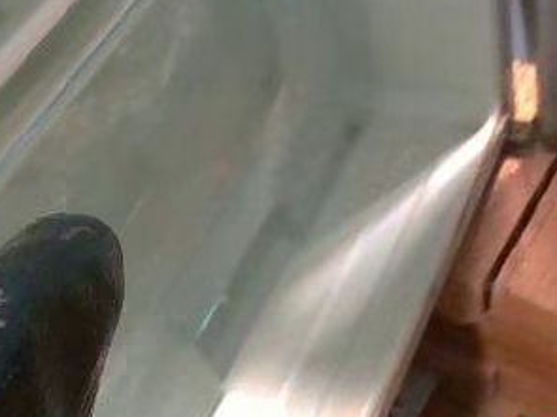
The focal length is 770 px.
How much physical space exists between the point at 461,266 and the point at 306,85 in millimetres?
160

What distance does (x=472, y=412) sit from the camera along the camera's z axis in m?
0.627

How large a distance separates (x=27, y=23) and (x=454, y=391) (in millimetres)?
494

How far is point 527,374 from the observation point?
0.548m

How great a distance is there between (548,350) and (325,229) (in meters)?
0.177

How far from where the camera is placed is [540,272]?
1.570 ft

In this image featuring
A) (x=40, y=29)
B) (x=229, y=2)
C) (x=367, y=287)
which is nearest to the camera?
(x=40, y=29)

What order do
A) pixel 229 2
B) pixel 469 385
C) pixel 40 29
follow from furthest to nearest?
1. pixel 469 385
2. pixel 229 2
3. pixel 40 29

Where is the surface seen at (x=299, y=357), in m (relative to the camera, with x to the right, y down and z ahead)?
(0.012, 0.082, 0.418)

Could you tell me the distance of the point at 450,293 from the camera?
1.652 feet

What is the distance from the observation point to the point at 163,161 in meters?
0.344

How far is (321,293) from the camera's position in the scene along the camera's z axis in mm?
439

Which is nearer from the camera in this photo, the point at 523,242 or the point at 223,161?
the point at 223,161

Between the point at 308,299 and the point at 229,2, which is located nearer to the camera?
the point at 229,2

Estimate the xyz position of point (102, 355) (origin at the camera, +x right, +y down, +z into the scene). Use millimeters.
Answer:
(-22, 19, 97)

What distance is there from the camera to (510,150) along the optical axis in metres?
0.524

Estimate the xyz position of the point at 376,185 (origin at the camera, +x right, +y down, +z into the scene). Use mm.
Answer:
(62, -14, 478)

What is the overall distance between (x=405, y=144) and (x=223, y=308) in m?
0.167

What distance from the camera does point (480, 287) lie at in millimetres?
484

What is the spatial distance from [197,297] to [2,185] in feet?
0.502

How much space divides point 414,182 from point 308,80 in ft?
0.313

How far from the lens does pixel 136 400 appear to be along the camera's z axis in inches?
14.22
